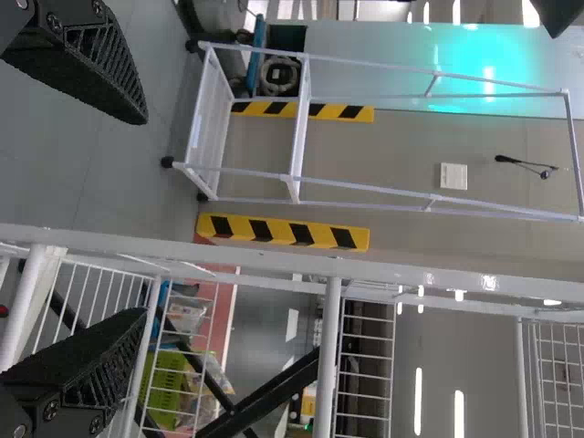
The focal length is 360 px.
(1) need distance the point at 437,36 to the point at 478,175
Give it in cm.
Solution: 82.3 centimetres.
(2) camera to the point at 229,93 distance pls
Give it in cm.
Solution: 181.3 centimetres.
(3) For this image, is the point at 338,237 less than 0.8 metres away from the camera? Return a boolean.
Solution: False
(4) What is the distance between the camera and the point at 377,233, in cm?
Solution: 157.3 centimetres.
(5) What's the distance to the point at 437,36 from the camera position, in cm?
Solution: 187.8 centimetres.
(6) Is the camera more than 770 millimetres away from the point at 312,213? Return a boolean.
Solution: True
